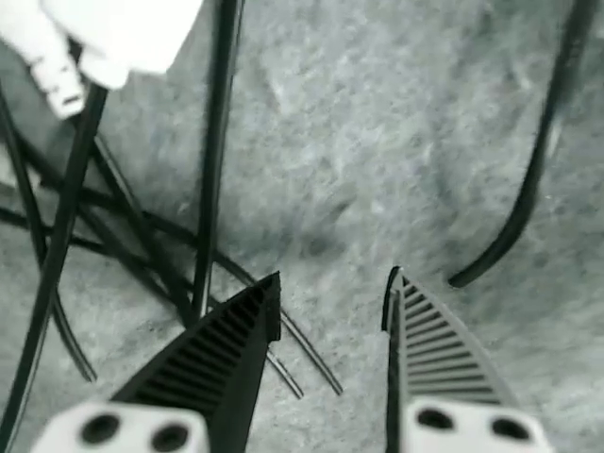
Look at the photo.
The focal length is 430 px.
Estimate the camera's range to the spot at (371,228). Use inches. 5.4 in
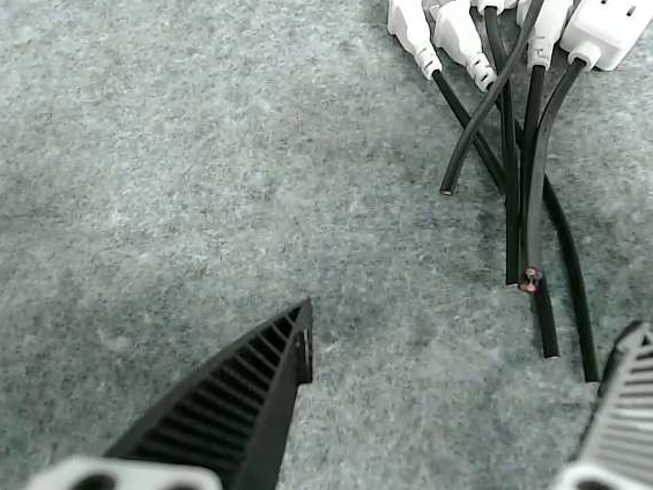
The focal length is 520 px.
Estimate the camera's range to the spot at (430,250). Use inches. 7.8 in
